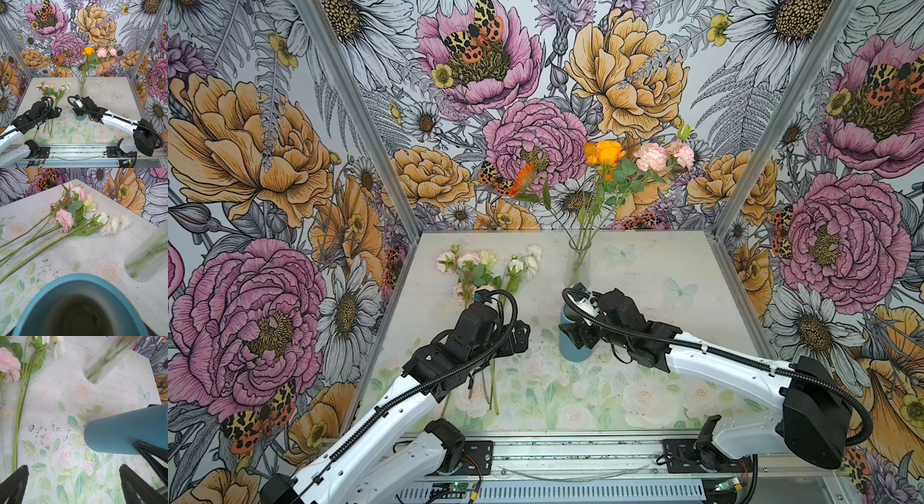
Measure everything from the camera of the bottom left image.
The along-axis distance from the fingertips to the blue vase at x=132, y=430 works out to 0.078 m.
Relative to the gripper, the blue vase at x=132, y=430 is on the right.
